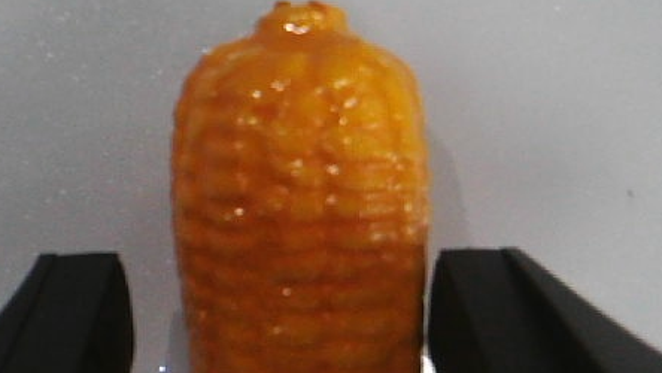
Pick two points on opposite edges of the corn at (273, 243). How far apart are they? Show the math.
Real span ≈ 3.8 cm
Endpoints: (176, 243), (424, 243)
Span in the image = 424 − 176 = 248 px
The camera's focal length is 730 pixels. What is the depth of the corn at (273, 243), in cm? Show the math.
Depth = focal length × real span / span in the image = 730 × 3.8 / 248 = 11.2 cm
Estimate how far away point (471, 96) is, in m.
0.149
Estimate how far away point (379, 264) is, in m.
0.107
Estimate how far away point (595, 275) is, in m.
0.149
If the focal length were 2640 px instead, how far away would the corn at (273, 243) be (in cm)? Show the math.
Depth = focal length × real span / span in the image = 2640 × 3.8 / 248 = 40.5 cm
